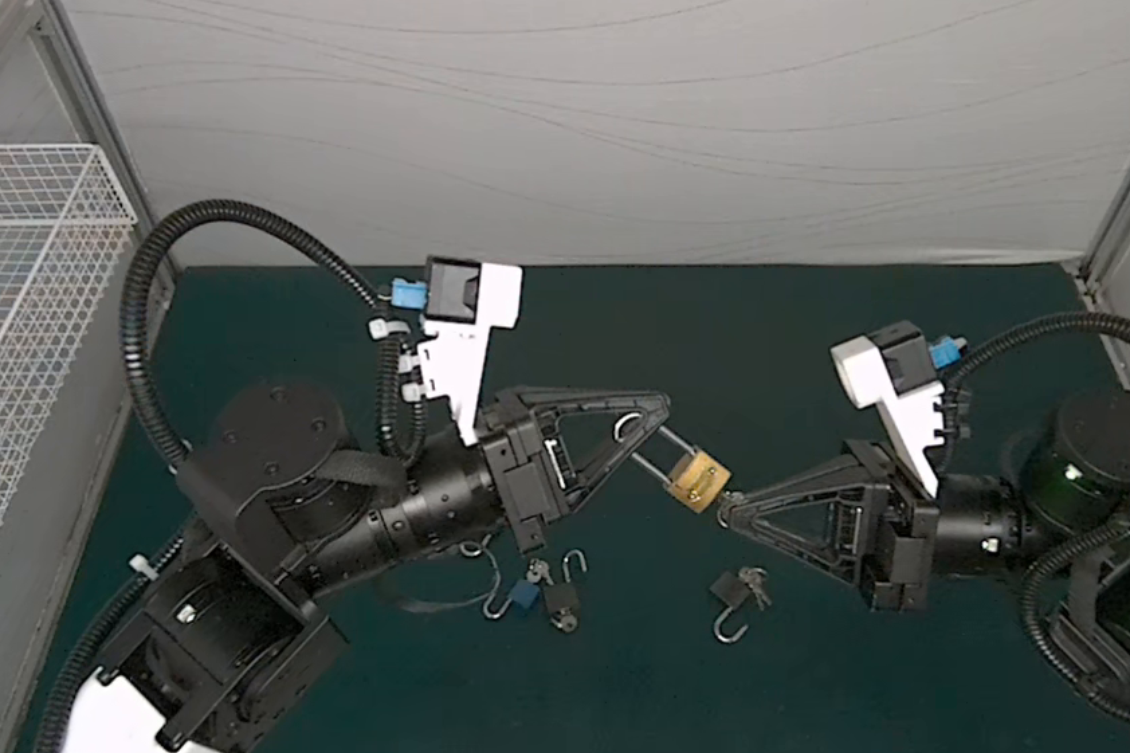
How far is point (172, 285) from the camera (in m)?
1.25
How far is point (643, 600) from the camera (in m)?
0.94
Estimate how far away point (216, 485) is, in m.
0.41
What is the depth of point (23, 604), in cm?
96.1
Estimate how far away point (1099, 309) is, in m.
1.27
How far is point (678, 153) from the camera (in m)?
1.15
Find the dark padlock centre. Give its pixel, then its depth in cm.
(564, 614), 94.2 cm
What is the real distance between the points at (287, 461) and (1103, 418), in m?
0.40
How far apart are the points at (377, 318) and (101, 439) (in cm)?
80.4
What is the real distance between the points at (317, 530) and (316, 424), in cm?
5.2
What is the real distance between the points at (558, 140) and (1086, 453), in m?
0.76
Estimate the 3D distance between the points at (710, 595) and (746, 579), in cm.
4.0
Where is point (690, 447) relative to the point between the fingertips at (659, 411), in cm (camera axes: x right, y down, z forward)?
1.8, 2.1, 1.1
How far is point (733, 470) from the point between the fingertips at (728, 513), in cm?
3.0
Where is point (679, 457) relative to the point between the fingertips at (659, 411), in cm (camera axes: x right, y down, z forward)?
1.2, 2.6, 1.4
